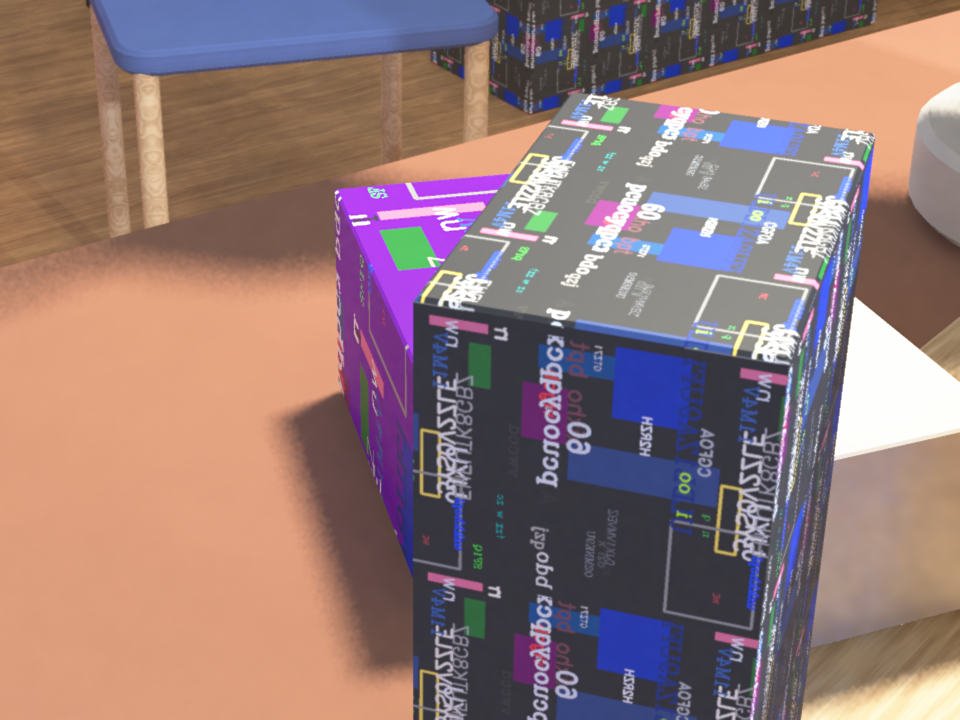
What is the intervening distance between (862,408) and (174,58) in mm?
1682

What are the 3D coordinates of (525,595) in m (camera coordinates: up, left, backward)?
(-0.041, -0.008, -0.340)

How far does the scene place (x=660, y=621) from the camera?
13.14 inches

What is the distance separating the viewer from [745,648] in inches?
13.02

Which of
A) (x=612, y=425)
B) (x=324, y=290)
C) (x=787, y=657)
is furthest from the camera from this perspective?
(x=324, y=290)

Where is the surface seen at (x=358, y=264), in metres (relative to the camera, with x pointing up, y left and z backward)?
(0.029, 0.036, -0.583)

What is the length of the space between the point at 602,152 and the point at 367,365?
228 mm

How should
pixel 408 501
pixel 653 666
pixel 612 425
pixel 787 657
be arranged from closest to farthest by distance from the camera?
pixel 612 425 → pixel 653 666 → pixel 787 657 → pixel 408 501

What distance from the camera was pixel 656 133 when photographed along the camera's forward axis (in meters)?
0.379

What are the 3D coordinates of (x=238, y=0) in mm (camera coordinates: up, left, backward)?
(415, 279, -2246)

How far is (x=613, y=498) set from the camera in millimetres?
325

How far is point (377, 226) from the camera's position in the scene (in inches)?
23.16

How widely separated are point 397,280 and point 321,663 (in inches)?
4.40

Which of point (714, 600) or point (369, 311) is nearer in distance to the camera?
point (714, 600)

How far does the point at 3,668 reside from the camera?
51.9 centimetres

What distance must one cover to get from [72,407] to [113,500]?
5.8 cm

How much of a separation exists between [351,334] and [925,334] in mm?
214

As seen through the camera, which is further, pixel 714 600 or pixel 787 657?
pixel 787 657

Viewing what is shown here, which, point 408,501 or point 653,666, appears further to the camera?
point 408,501

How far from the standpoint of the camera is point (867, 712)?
0.506 m

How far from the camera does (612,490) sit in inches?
12.76

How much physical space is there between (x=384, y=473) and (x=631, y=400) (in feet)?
0.889

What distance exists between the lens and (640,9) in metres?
3.195
